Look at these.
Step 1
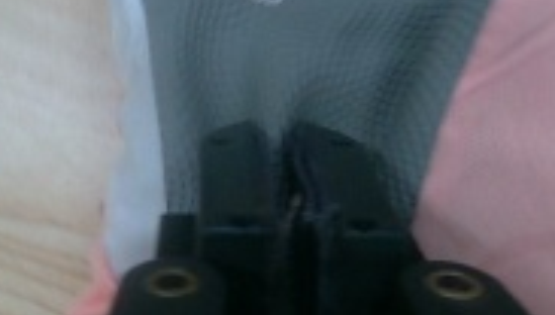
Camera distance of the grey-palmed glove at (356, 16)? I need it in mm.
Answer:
132 mm.
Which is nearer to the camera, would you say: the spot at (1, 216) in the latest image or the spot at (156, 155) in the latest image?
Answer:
The spot at (156, 155) in the latest image.
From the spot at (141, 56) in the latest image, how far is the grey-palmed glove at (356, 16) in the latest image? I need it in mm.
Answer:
46 mm.
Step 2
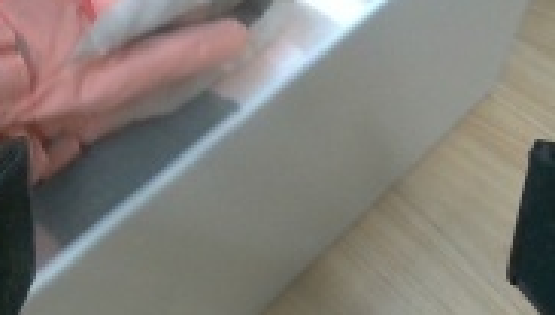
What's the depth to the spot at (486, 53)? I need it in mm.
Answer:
285 mm.
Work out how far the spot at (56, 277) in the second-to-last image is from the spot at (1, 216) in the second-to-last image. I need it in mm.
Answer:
17 mm.
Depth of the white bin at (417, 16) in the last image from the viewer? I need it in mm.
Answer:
201 mm.
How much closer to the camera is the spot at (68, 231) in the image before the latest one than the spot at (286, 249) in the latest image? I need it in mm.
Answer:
125 mm.
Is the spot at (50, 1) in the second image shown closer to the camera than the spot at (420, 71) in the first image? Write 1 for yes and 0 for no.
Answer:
0
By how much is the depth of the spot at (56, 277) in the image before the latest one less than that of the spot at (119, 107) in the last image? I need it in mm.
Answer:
123 mm.
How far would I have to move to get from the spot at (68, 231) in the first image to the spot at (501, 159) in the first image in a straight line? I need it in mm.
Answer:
79 mm.
